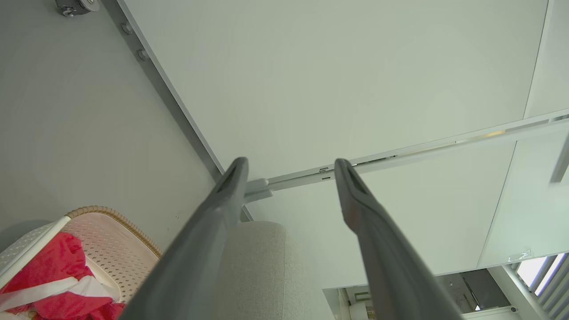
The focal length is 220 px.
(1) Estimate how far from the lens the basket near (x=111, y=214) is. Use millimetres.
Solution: 363
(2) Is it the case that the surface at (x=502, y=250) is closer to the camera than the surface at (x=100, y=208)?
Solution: nope
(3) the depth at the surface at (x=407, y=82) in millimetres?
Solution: 692
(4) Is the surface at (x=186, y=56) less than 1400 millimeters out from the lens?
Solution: yep
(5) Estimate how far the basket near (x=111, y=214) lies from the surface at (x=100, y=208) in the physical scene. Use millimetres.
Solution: 23
